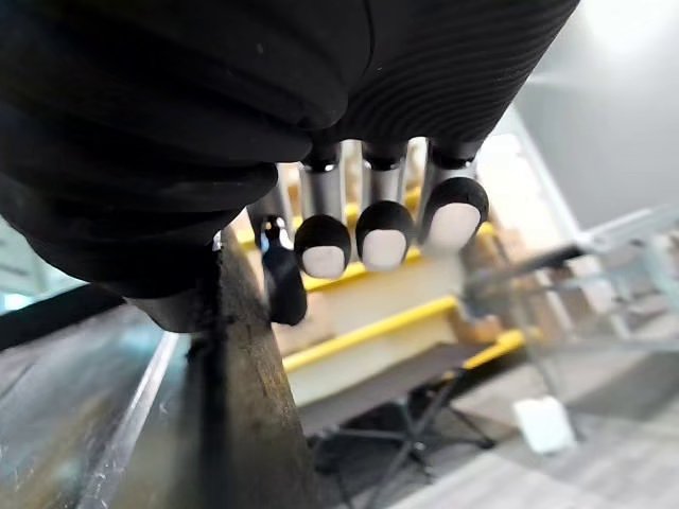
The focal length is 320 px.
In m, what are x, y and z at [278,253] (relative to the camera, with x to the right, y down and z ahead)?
(-0.016, -0.005, 0.097)

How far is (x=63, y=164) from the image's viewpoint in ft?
0.153

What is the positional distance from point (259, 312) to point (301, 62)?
0.227 ft

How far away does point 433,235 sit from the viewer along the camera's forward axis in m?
0.115

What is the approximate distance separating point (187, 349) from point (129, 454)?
0.165ft

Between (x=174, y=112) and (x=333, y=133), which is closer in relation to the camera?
(x=174, y=112)

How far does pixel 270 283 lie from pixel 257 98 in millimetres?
57

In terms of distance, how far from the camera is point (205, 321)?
6.9cm

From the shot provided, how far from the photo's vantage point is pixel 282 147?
61 mm

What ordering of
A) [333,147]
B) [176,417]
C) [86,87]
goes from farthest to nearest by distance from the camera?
[333,147] → [176,417] → [86,87]

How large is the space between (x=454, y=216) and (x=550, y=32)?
0.054 metres

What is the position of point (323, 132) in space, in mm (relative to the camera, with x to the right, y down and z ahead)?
(-2, -37, 86)

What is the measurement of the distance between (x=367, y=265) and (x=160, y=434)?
0.084 meters

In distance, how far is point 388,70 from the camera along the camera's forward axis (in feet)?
0.213

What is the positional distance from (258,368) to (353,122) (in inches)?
2.64

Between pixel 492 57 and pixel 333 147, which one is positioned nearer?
pixel 492 57

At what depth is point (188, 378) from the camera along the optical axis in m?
0.064

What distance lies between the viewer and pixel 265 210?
0.103m

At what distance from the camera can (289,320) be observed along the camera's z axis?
0.108 metres

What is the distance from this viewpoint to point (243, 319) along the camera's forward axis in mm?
82

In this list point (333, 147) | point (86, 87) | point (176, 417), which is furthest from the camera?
point (333, 147)

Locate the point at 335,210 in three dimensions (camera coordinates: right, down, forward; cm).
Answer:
(0.1, -2.2, 12.0)
